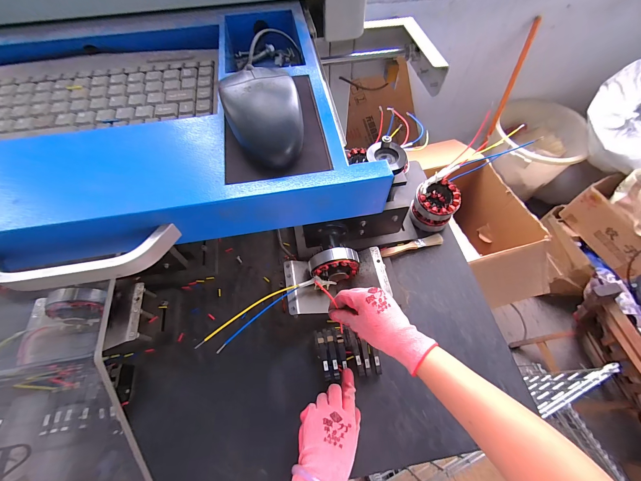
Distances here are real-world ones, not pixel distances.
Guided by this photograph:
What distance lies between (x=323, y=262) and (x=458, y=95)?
127.4cm

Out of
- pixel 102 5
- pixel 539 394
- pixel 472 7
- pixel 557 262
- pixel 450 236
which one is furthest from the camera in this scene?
pixel 557 262

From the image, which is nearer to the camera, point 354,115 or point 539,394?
point 539,394

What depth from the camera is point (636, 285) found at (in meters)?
0.784

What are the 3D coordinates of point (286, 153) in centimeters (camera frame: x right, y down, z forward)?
(-2.6, -6.6, 20.4)

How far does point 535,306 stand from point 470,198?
590 millimetres

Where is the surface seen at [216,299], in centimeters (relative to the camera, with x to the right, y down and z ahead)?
(-20.4, 11.6, 53.1)

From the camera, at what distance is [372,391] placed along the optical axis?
450 millimetres

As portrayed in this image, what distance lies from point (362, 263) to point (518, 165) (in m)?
1.093

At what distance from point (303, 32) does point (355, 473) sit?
583 mm

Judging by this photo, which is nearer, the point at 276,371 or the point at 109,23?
the point at 109,23

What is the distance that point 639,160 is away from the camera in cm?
90.3

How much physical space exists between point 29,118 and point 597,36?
1.753 m

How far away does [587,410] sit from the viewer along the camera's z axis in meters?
1.103

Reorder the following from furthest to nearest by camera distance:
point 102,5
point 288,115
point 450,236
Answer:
1. point 450,236
2. point 102,5
3. point 288,115

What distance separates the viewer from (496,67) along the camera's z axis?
117.4 centimetres

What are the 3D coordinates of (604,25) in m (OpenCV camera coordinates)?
(1.100, -0.834, 1.050)

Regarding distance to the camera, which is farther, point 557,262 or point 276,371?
point 557,262

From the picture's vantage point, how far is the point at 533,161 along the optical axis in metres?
1.155

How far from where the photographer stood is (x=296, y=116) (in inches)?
8.00

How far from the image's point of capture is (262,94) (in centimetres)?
19.9

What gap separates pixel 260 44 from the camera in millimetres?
350

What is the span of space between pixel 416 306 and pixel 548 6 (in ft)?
4.205
